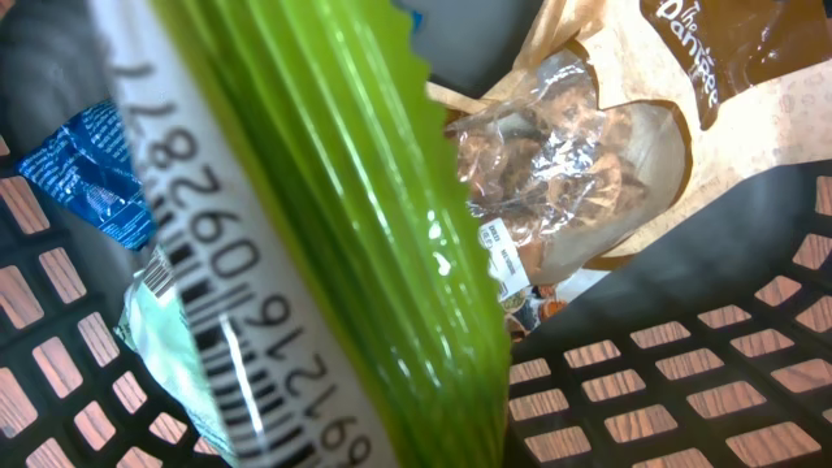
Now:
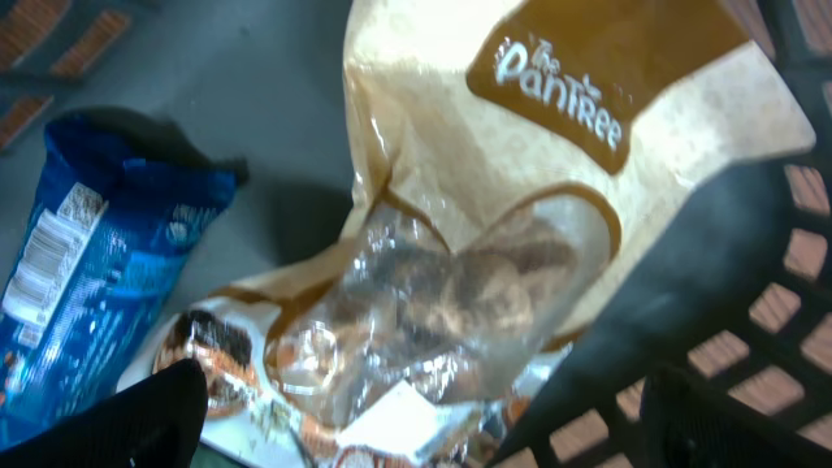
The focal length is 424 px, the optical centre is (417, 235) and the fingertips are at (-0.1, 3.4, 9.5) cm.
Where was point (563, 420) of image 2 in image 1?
[577, 344]
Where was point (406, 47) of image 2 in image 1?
out of view
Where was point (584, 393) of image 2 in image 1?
[598, 328]
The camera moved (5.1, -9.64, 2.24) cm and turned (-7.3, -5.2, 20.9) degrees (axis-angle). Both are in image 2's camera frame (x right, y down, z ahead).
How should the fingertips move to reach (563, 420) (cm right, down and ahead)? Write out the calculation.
In image 1: (577, 344)
Lens distortion: small
With the camera's turn undone = (577, 344) rotated by (7.3, 5.2, -20.9) degrees = (639, 220)
Parallax in y = 220 - 420 = -200 px
Pixels from centre = 220 - 235 = -15 px
Depth = (focal length * move down - pixels from centre * move ahead) / parallax = (424 * (-9.64) - (-15) * 2.24) / (-200) = (-4087.36 - (-33.6)) / (-200) = -4053.76 / (-200) = 20.3 cm
Right of the camera = (x - centre x) * depth / focal length = (563 - 417) * 20.3 / 424 = 7.0 cm
Down from the camera = (y - centre y) * depth / focal length = (420 - 235) * 20.3 / 424 = 8.9 cm
From the fingertips = (right, down, depth) - fingertips = (7.0, 8.9, 20.3) - (-0.1, 3.4, 9.5) = (7.1, 5.5, 10.8) cm
Would closing now pinch that exact spot? no
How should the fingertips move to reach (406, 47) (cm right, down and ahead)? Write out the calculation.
In image 1: out of view, so can't triangulate
Estimated depth ~ 14.7 cm
Right of the camera = (x - centre x) * depth / focal length = (406 - 417) * 14.7 / 424 = -0.4 cm
Down from the camera = (y - centre y) * depth / focal length = (47 - 235) * 14.7 / 424 = -6.5 cm
From the fingertips = (right, down, depth) - fingertips = (-0.4, -6.5, 14.7) - (-0.1, 3.4, 9.5) = (-0.3, -9.9, 5.2) cm
Would closing now pinch that exact spot? no
